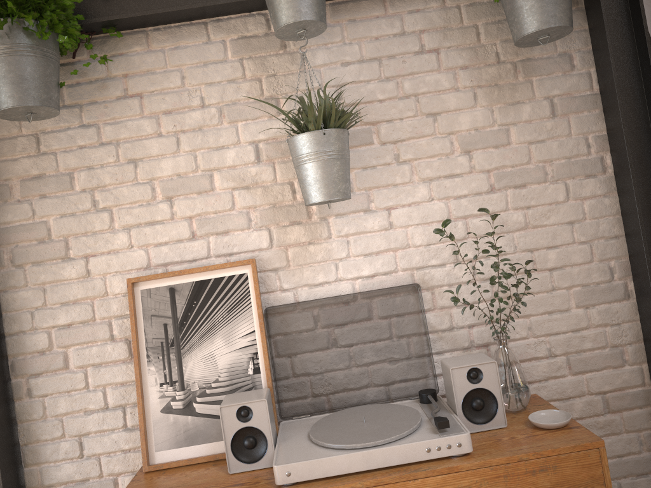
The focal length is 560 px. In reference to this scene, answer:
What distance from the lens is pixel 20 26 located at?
1.59m

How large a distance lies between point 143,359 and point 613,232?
158 centimetres

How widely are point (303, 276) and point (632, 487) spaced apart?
1284 millimetres

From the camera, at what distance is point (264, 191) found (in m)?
1.86

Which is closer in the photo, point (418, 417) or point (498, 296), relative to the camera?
point (418, 417)

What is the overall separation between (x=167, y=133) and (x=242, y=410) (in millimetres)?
914

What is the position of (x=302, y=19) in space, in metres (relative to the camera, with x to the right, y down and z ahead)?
(-0.07, -0.58, 1.63)

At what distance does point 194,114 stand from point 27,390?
1.04m

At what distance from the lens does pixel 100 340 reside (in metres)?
1.83

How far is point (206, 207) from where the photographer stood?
72.9 inches

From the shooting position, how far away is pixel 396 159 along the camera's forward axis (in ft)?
6.15

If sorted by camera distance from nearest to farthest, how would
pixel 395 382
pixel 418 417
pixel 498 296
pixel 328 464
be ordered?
pixel 328 464, pixel 418 417, pixel 498 296, pixel 395 382

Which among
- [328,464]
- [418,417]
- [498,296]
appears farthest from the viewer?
[498,296]

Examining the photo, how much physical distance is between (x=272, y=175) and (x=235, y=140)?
170mm

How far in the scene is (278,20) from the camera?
1652 millimetres

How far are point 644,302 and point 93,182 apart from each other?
1.84m

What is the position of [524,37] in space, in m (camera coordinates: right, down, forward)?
(0.60, -0.55, 1.69)

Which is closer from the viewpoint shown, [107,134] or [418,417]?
[418,417]

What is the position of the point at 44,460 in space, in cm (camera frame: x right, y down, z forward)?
(-90, 77, 181)

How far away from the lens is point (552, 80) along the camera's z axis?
6.22ft

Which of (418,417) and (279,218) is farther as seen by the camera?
(279,218)

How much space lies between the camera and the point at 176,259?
6.04 ft

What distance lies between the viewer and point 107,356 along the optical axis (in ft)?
5.99
